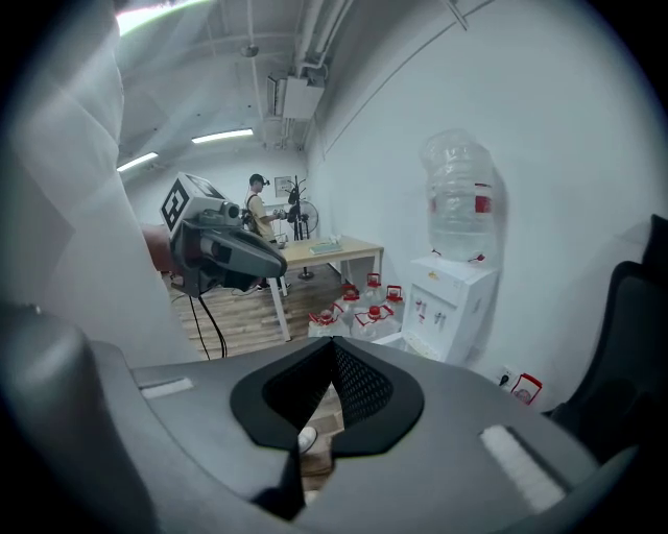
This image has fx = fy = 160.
What's the length of the vector from the dispenser at (451,304) to the spot at pixel (201,334)?
a: 219 centimeters b: 451 centimeters c: 929 centimeters
a
Based on this photo, what's the distance between the spot at pixel (220,267) and the spot at pixel (301,177)?
a: 484 centimeters b: 885 centimeters
a
Which is closer to the camera if you compare the dispenser at (451,304) and the spot at pixel (220,267)?
a: the dispenser at (451,304) b: the spot at pixel (220,267)
b
Judging by depth only, is the spot at pixel (301,177) nearer to the viewer than the spot at pixel (290,334)?
a: No b: Yes
a
